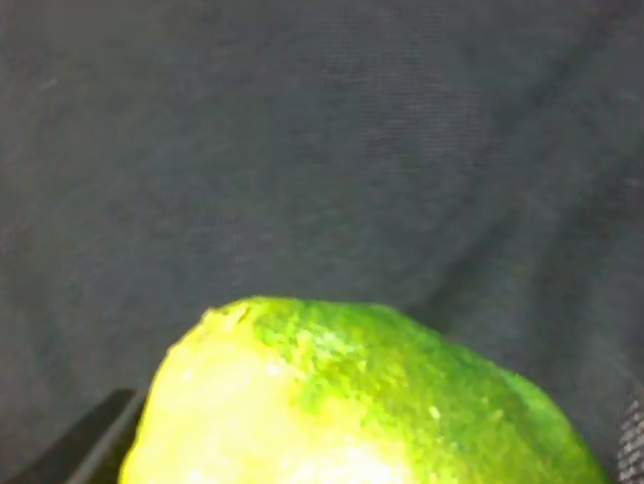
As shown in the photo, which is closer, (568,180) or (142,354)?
(568,180)

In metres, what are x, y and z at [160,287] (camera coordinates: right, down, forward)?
(-0.066, 0.019, 0.333)

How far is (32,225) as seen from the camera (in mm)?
334

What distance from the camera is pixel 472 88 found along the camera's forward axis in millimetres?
311

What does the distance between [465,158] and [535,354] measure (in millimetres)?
84

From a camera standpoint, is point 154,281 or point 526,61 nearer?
point 526,61

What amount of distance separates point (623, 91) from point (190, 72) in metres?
0.17

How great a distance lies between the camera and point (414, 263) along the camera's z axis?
0.32 meters

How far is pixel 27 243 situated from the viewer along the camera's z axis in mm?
335

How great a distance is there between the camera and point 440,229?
12.57 inches

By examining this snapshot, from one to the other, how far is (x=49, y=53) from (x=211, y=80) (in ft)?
0.21

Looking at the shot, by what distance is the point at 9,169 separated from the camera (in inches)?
13.03

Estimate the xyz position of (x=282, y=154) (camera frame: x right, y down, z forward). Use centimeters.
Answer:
(-1.6, -3.4, 32.1)

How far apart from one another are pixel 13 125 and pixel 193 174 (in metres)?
0.07

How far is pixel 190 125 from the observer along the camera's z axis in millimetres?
323

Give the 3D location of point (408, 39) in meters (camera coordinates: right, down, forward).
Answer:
(0.033, -0.078, 0.310)

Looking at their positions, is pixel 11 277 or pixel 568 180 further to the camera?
pixel 11 277

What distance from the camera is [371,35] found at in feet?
1.02

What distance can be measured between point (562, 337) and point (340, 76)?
0.14m

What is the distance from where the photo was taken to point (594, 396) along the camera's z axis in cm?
32.3
